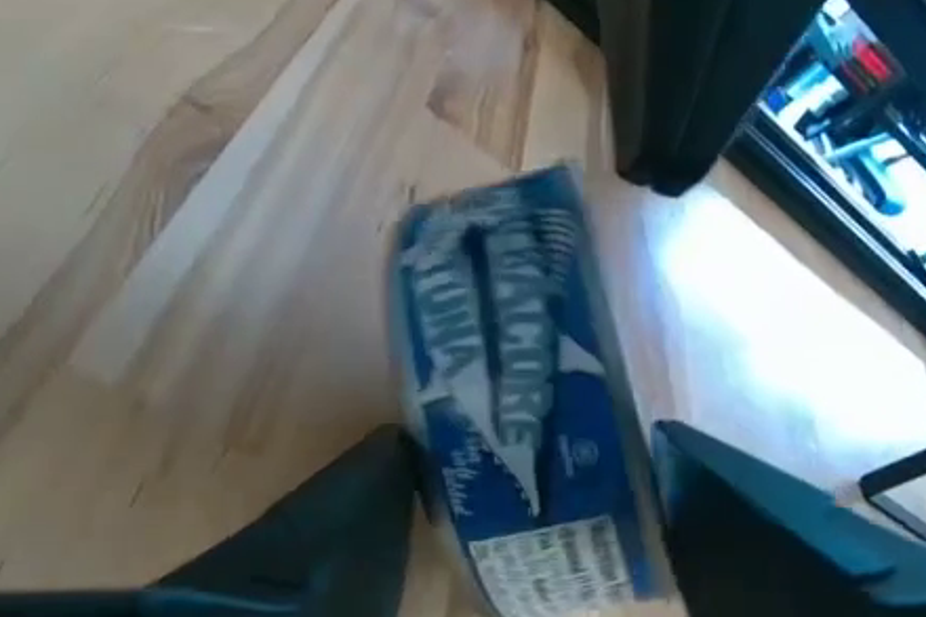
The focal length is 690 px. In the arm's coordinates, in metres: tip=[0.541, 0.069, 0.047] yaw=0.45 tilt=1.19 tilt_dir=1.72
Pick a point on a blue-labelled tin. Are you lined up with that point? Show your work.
Blue-labelled tin: pixel (516, 447)
Spot straight below the gripper: (382, 555)
Gap right in the image ≈ -0.016 m (as if seen from straight overhead; perspective puts the point's pixel right of the landing spot)
Gap up in the image ≈ -0.011 m (as if seen from straight overhead; perspective puts the point's pixel above the landing spot)
Image right, in the arm's axes = (cos(yaw), sin(yaw)) = (cos(0.45), sin(0.45)) = (0.900, 0.435)
Image up, in the arm's axes = (-sin(yaw), cos(yaw)) = (-0.435, 0.900)
Move = gap right × image right + gap up × image up = -0.016 × (0.900, 0.435) + (-0.011) × (-0.435, 0.900) = (-0.010, -0.017) m
New position = tip + move = (0.541, 0.069) + (-0.010, -0.017) = (0.531, 0.052) m
Length of the move = √((-0.010)² + (-0.017)²) = 0.01972 m
Lined up (within 0.02 m)? 0.01972 < 0.02, so yes
